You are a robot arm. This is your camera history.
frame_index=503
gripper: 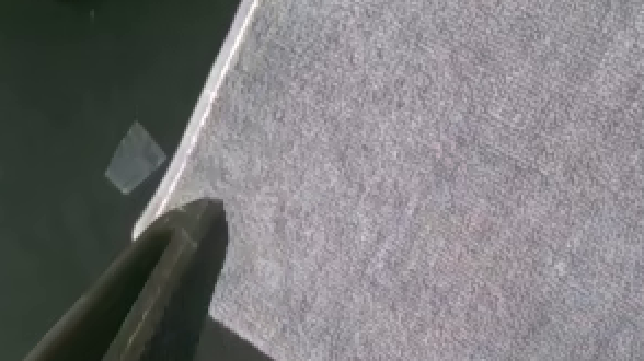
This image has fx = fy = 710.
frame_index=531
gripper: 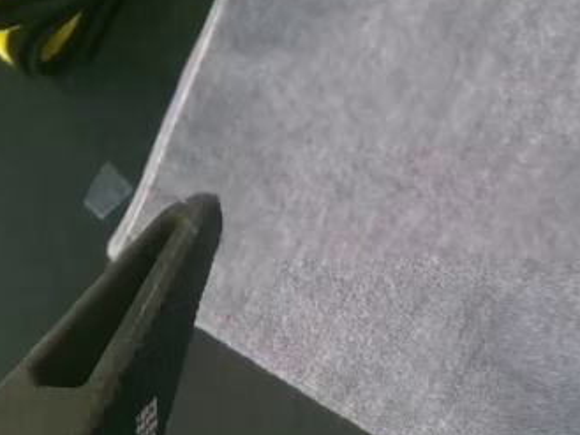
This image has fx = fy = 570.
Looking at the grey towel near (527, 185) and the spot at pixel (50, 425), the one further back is the grey towel near (527, 185).
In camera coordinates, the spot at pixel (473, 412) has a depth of 0.240 meters.
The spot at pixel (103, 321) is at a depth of 0.095 meters.
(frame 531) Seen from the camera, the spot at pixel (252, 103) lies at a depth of 0.268 meters.
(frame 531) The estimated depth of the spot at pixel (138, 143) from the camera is 0.306 meters.
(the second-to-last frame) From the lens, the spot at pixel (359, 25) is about 0.247 meters away.
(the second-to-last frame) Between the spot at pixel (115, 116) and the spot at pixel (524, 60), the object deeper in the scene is the spot at pixel (115, 116).
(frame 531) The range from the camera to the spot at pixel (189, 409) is 0.311 meters.
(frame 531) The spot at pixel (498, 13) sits 0.215 meters from the camera.
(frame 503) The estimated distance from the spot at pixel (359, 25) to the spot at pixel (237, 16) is 0.049 meters.
